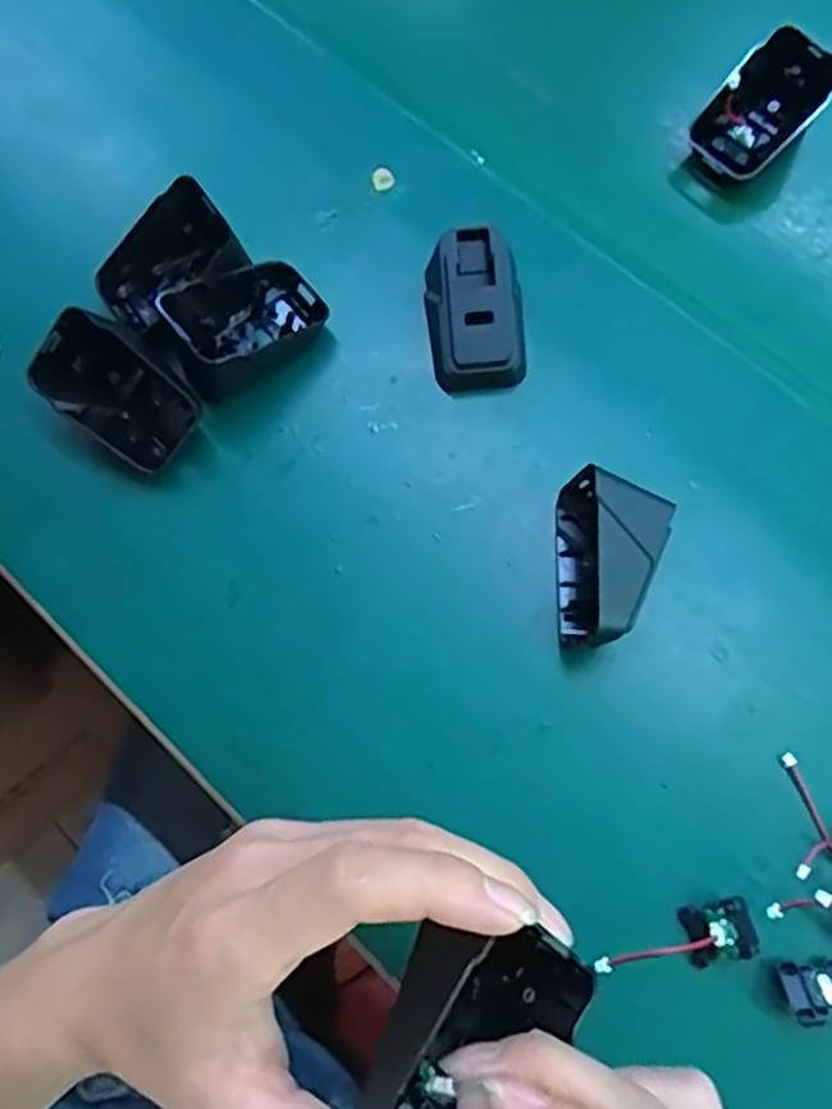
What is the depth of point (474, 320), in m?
0.35
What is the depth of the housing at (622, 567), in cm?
33.3
